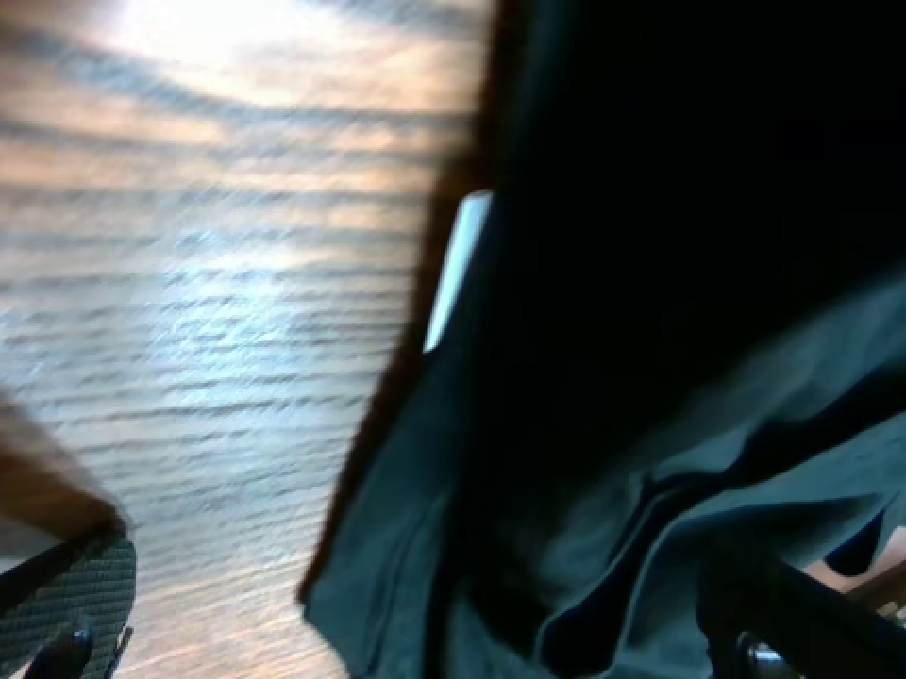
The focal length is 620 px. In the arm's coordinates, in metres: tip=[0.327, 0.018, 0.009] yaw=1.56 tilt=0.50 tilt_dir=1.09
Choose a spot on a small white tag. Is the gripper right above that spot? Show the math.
Small white tag: at (474, 208)
Spot straight below the gripper: (361, 460)
Error right in the image: about 0.020 m
Error up in the image: about 0.045 m
Image right, in the arm's axes = (cos(yaw), sin(yaw)) = (cos(1.56), sin(1.56)) = (0.011, 1.000)
Image up, in the arm's axes = (-sin(yaw), cos(yaw)) = (-1.000, 0.011)
Move = error right * image right + error up * image up = 0.020 * (0.011, 1.000) + 0.045 * (-1.000, 0.011) = (-0.045, 0.020) m
Target = tip + move = (0.327, 0.018) + (-0.045, 0.020) = (0.282, 0.038) m
Distance to move = sqrt((-0.045)^2 + 0.020^2) = 0.049 m
Lined up (within 0.02 m)? 0.049 >= 0.02, so no
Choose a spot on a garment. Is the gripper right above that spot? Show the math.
Garment: at (808, 417)
Spot straight below the gripper: (361, 460)
Error right in the image: about 0.105 m
Error up in the image: about -0.018 m, after correcting for the viewing angle (in raw pixels, the point is above the landing spot)
Image right, in the arm's axes = (cos(yaw), sin(yaw)) = (cos(1.56), sin(1.56)) = (0.011, 1.000)
Image up, in the arm's axes = (-sin(yaw), cos(yaw)) = (-1.000, 0.011)
Move = error right * image right + error up * image up = 0.105 * (0.011, 1.000) + (-0.018) * (-1.000, 0.011) = (0.019, 0.105) m
Target = tip + move = (0.327, 0.018) + (0.019, 0.105) = (0.346, 0.123) m
Distance to move = sqrt(0.019^2 + 0.105^2) = 0.107 m
Lined up (within 0.02 m)? 0.107 >= 0.02, so no
